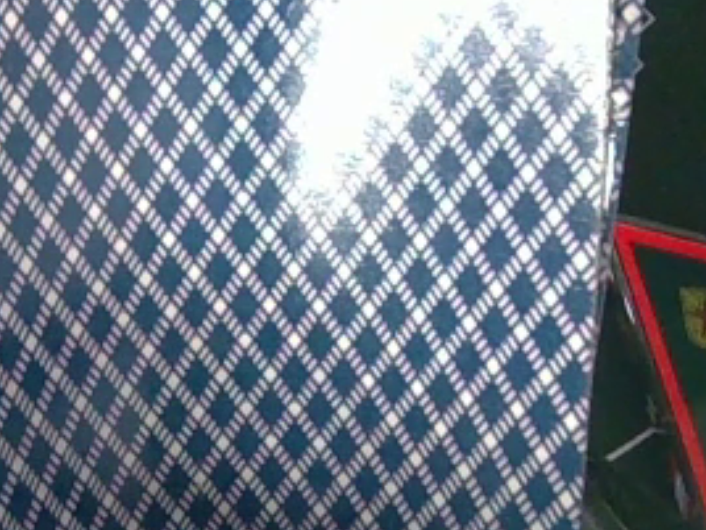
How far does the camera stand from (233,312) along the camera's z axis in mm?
73

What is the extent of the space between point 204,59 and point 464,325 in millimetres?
26

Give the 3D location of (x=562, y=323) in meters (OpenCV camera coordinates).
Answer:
(0.014, 0.004, 0.075)

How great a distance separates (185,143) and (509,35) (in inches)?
0.91

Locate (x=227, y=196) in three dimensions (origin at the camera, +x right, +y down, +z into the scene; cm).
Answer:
(-0.9, -0.5, 7.1)

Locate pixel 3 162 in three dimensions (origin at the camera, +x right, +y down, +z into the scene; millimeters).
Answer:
(-24, -7, 69)

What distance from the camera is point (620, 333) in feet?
0.724

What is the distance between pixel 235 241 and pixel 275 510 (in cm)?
2.0

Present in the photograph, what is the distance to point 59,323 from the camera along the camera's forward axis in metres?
0.072

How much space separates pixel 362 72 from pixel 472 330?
0.78 inches

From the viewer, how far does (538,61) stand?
7.0cm

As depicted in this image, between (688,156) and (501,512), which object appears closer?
(501,512)

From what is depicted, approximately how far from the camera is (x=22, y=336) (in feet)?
0.237

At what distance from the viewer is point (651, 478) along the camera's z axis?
0.218m

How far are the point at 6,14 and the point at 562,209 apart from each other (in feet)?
0.132

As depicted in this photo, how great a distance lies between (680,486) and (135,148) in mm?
170

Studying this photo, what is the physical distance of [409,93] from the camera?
2.75 inches

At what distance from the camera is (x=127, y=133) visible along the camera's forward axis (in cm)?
6.9

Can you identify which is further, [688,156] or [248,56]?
[688,156]

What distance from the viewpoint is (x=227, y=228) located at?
0.234 feet

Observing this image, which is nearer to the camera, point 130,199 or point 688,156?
point 130,199
